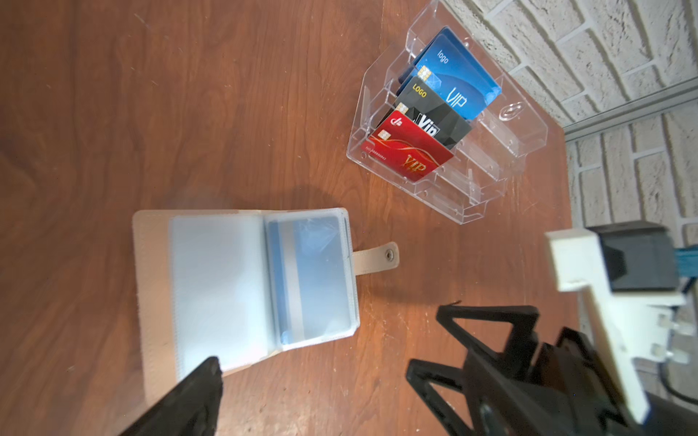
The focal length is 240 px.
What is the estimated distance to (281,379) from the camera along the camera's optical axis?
0.648ft

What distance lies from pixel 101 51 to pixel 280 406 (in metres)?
0.273

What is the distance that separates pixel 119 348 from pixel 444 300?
0.312 metres

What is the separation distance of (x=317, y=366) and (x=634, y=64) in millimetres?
752

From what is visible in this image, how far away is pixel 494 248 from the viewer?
0.391 metres

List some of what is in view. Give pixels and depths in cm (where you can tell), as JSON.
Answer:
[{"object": "credit cards", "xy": [313, 279], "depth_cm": 19.6}, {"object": "card holder", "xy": [158, 287], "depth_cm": 15.9}, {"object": "clear acrylic rack", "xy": [491, 181]}, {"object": "red VIP card", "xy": [407, 151], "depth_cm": 26.3}, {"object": "black VIP card", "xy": [438, 120], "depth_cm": 24.3}]

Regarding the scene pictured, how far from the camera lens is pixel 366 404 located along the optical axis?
236 mm

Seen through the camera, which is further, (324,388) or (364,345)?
(364,345)

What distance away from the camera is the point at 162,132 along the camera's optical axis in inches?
6.91

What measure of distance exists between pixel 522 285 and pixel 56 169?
0.576 metres

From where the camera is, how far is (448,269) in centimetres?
32.2

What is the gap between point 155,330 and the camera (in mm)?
156

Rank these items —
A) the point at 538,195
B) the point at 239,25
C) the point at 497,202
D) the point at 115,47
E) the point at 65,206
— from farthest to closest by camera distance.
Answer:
the point at 538,195 > the point at 497,202 > the point at 239,25 > the point at 115,47 > the point at 65,206

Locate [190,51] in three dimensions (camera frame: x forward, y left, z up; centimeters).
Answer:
(19.2, 12.0, 12.7)

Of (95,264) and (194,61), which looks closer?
(95,264)

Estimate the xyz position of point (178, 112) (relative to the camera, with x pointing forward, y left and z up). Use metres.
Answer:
(0.182, 0.123, 0.078)

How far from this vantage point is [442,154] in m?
0.262

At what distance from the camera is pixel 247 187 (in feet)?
0.657
